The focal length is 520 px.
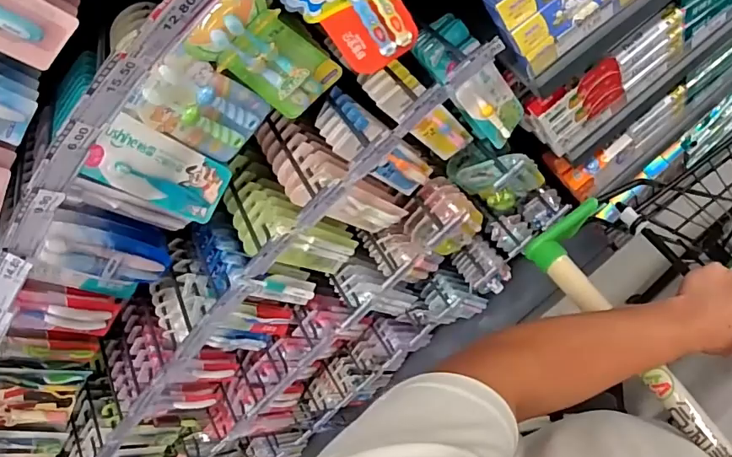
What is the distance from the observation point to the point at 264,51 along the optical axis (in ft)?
1.65

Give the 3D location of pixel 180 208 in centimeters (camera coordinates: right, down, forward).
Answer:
(-22.3, -2.6, 59.3)

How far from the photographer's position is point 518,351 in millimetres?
331

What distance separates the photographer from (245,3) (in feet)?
1.50

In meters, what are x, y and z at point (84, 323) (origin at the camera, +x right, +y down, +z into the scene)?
(-0.422, 0.124, 0.672)

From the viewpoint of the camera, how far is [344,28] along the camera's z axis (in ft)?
1.59

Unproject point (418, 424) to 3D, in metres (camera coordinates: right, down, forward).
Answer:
(0.024, 0.101, 0.253)

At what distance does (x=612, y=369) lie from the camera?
0.36m

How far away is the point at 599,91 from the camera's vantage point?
74.0 cm

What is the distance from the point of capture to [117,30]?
1.581 feet

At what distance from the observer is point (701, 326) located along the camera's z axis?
1.258 ft

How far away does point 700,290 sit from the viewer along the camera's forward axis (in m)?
0.41
